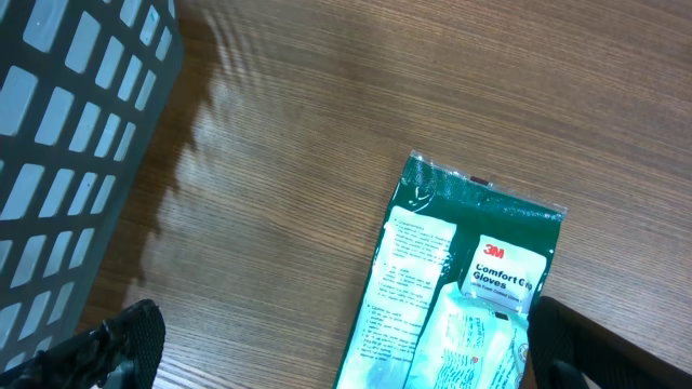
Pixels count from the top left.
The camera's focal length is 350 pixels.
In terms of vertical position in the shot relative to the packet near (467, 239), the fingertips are further down.
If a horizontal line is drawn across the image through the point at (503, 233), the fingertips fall below it.
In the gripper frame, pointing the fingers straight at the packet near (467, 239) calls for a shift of 93 mm to the right and 78 mm down.
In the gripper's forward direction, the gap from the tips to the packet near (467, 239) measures 158 mm.
